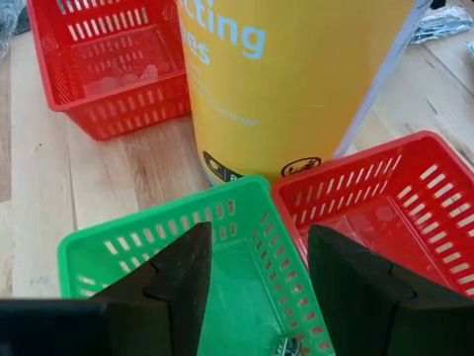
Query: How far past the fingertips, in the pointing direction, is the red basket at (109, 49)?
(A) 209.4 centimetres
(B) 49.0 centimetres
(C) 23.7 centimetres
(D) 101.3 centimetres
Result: (C)
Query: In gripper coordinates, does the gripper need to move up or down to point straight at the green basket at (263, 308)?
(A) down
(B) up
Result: (A)
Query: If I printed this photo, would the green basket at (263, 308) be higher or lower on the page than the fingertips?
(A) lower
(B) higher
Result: (A)
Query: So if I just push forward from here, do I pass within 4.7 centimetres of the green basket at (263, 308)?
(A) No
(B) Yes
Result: (A)
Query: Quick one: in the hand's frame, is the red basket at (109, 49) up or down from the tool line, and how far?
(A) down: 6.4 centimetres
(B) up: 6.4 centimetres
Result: (B)
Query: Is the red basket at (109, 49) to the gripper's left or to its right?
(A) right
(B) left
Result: (B)
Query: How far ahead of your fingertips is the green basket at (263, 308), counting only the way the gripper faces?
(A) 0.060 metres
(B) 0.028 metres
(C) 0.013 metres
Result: (A)
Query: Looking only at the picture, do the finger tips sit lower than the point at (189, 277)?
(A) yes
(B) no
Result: (B)
